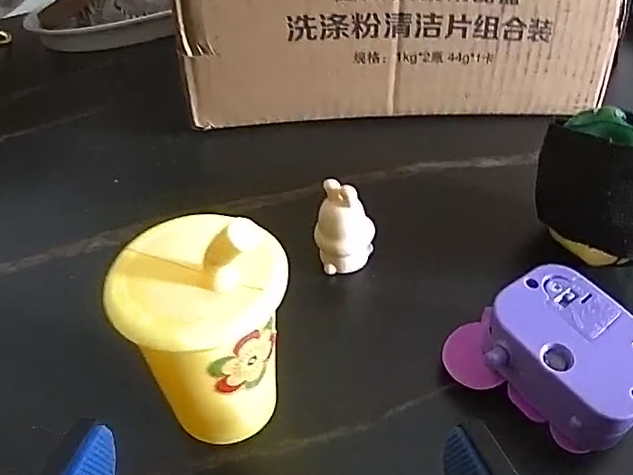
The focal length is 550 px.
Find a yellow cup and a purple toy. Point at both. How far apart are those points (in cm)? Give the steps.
Yellow cup: pixel (193, 292), depth ≈ 12.1 cm
Purple toy: pixel (571, 357), depth ≈ 13.4 cm
Gap in the image plane ≈ 10.0 cm
Depth gap = 13.4 − 12.1 = 1.3 cm
Distance = √(gap in the image plane² + depth gap²) = √(10.0² + 1.3²) = 10.1 cm
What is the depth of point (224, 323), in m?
0.116
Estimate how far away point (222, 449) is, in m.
0.154
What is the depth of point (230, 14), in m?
0.232
